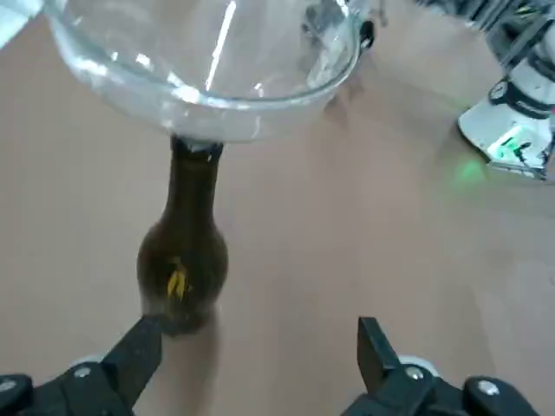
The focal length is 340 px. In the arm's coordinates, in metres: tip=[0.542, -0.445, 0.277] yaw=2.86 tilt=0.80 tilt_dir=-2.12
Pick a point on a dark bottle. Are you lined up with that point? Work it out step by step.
Dark bottle: pixel (182, 262)
Spot straight below the gripper: (210, 401)
Error right in the image ≈ -0.046 m
Error up in the image ≈ 0.071 m
Image right, in the arm's axes = (cos(yaw), sin(yaw)) = (cos(2.86), sin(2.86)) = (-0.961, 0.278)
Image up, in the arm's axes = (-sin(yaw), cos(yaw)) = (-0.278, -0.961)
Move = error right · image right + error up · image up = -0.046 · (-0.961, 0.278) + 0.071 · (-0.278, -0.961) = (0.024, -0.081) m
New position = tip + move = (0.542, -0.445) + (0.024, -0.081) = (0.566, -0.526) m
Distance to move = √(0.024² + (-0.081)²) = 0.084 m
Lined up (within 0.02 m)? 0.084 ≥ 0.02, so no
